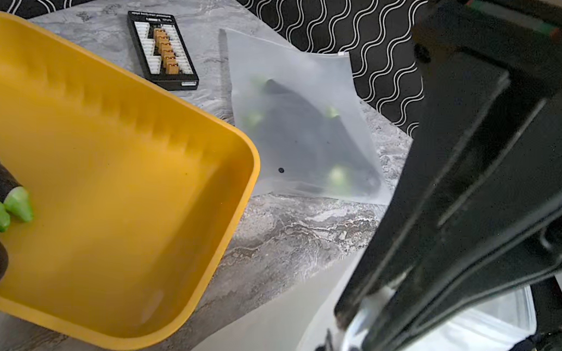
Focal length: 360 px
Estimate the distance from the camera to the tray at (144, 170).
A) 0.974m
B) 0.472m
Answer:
B
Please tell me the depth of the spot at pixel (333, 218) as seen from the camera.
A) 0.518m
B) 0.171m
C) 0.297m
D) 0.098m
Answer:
A
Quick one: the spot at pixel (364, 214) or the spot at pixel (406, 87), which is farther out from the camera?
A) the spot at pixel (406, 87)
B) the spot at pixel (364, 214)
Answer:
A
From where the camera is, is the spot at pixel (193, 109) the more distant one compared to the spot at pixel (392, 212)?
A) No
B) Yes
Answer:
B
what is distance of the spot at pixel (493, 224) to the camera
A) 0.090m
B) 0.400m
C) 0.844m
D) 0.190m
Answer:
A
